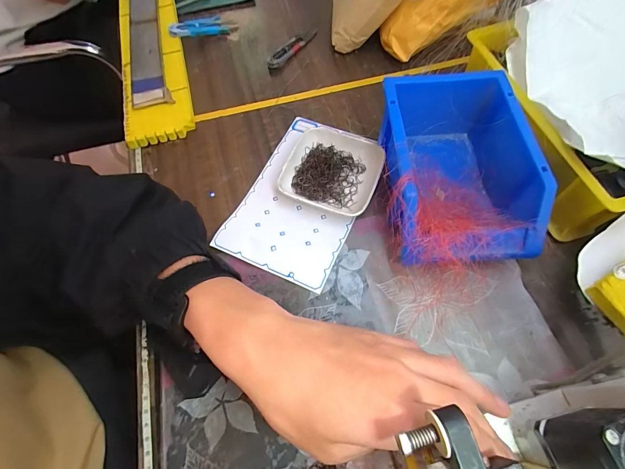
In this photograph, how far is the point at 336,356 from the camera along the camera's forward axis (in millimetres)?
193

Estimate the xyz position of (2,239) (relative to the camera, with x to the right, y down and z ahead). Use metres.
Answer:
(-0.211, 0.004, 0.227)

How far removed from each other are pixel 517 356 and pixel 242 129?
0.375 m

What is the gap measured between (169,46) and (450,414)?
0.534 meters

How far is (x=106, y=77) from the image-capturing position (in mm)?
651

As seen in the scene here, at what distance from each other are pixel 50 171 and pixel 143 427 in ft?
0.711

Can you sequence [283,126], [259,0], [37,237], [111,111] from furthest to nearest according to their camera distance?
[111,111] > [259,0] > [283,126] > [37,237]

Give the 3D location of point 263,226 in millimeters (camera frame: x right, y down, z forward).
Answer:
(-50, -8, 345)

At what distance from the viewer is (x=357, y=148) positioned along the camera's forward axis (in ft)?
1.232

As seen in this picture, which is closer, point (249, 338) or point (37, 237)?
point (249, 338)

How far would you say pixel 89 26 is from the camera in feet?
2.043

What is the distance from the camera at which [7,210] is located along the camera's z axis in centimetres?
23.3

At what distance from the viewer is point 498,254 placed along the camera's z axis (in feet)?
0.956

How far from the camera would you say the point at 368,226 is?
345 millimetres

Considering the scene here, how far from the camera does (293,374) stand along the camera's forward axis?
182 mm

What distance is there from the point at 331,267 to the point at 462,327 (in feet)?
0.419

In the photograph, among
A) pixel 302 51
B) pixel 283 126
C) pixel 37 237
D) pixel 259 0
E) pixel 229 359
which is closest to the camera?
pixel 229 359

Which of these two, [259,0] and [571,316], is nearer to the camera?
[571,316]

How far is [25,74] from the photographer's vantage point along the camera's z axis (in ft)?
2.113

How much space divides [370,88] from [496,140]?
17.7 centimetres

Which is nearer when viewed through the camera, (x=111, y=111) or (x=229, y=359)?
(x=229, y=359)

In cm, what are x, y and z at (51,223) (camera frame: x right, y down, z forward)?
(-19.1, -0.8, 24.4)

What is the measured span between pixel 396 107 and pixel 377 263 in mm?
153
